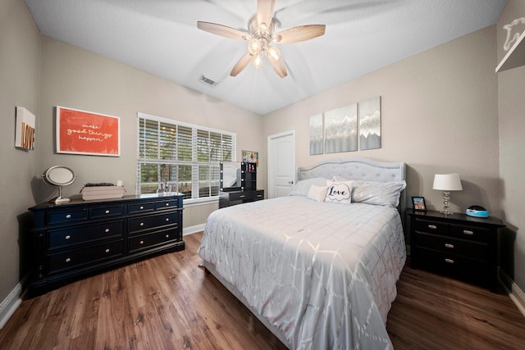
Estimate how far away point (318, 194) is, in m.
2.641
